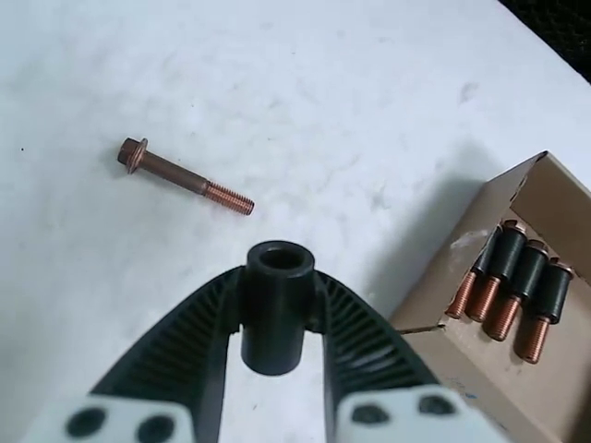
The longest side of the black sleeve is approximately 4.1 centimeters.
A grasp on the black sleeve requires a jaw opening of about 2.1 centimeters.
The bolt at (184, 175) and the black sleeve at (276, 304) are 12.2 centimeters apart.
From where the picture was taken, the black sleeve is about 11.8 centimeters away.
